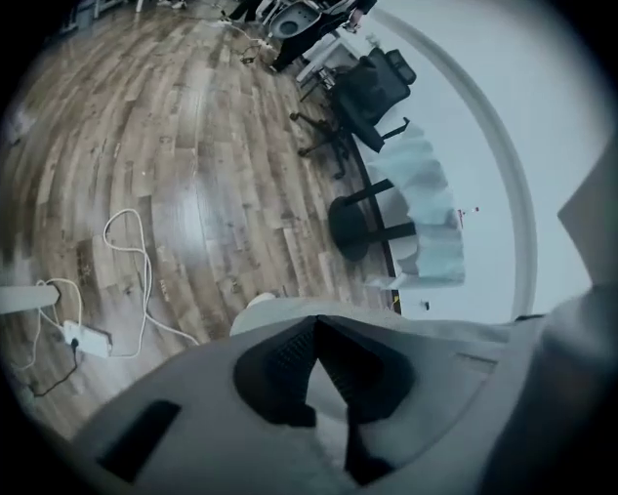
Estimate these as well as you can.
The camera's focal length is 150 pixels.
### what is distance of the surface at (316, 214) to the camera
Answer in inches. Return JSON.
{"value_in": 39.6}

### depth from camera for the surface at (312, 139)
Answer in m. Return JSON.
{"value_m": 1.154}

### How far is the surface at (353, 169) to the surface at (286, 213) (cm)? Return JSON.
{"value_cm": 109.7}

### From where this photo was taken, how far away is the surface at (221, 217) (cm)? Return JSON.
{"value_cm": 62.4}

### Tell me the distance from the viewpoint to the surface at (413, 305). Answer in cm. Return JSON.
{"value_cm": 137.1}

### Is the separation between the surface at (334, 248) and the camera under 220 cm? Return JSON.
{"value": true}

